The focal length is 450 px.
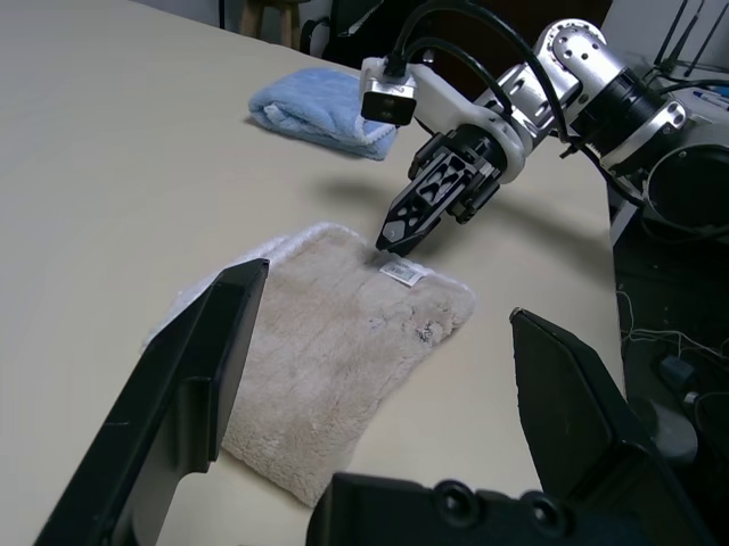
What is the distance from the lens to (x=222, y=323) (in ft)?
0.296

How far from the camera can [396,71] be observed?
1.065 ft

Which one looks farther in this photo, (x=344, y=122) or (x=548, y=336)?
(x=344, y=122)

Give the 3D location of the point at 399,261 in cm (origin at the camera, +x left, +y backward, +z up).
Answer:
(-2.7, -34.2, 1.1)

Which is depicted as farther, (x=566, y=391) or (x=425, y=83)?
(x=425, y=83)

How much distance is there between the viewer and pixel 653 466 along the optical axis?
0.075 m

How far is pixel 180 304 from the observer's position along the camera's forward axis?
0.280 metres

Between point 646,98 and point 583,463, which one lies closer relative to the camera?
point 583,463

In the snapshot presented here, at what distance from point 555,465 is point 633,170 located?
0.315 meters

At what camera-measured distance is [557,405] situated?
0.320 ft

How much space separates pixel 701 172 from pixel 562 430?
0.965 ft

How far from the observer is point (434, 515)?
0.058m

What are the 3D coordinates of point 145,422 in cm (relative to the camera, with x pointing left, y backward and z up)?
(3.3, -6.8, -2.2)

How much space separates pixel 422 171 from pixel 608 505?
255 mm

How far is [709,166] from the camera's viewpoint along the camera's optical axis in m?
0.295

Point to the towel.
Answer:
(342, 341)

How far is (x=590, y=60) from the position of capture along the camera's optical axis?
1.057 ft
